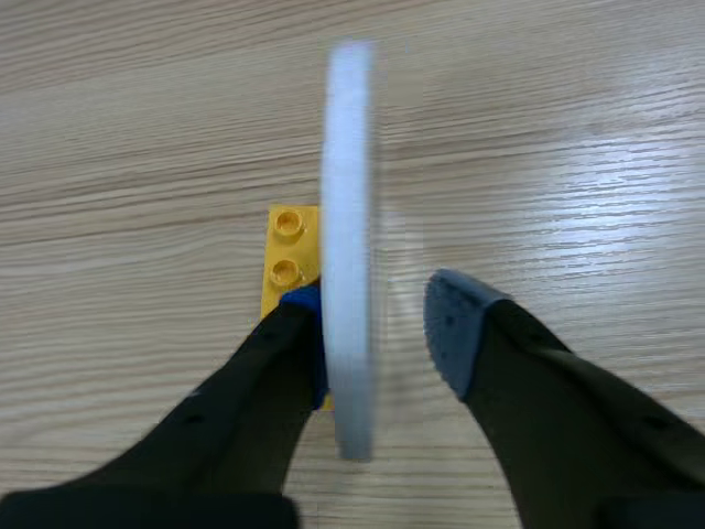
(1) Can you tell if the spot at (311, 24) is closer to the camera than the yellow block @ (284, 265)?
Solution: No
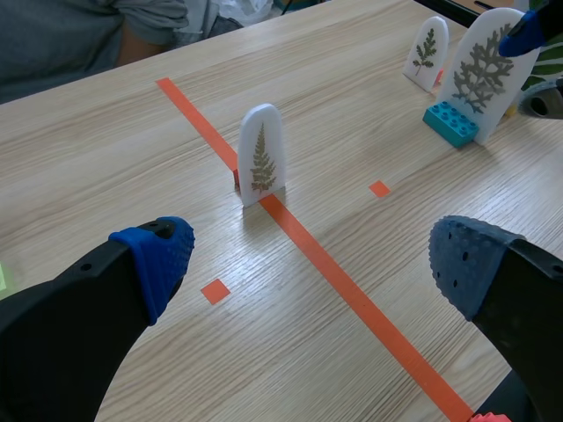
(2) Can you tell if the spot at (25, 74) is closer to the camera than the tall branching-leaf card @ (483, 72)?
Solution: No
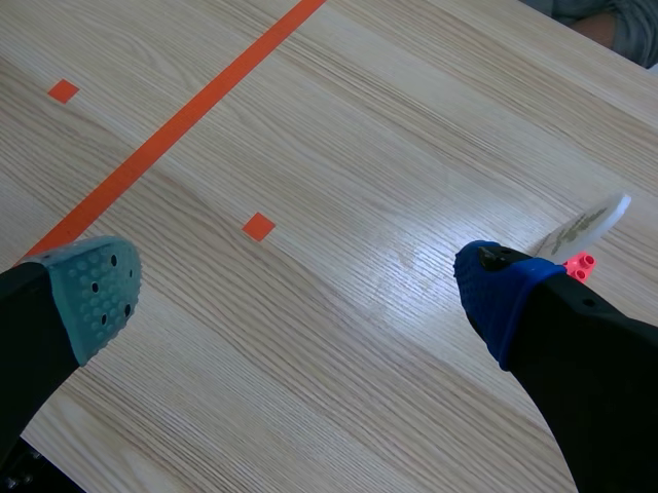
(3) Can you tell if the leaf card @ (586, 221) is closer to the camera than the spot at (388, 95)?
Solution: Yes
